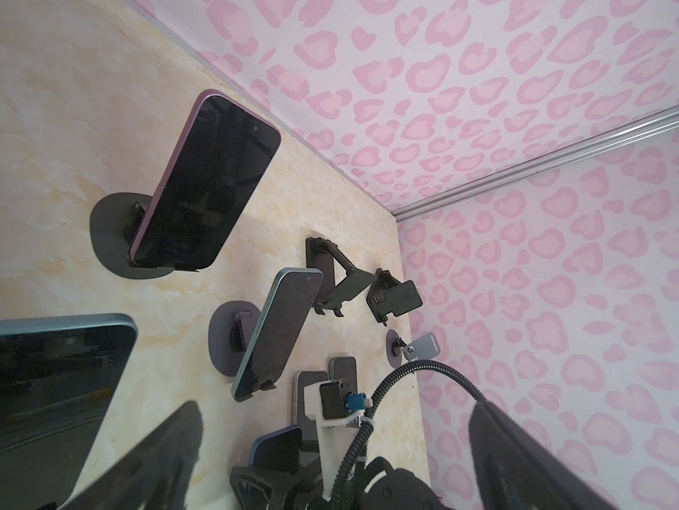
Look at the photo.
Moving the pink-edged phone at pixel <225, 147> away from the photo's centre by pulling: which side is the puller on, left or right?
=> left
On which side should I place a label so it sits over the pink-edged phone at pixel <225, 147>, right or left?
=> left
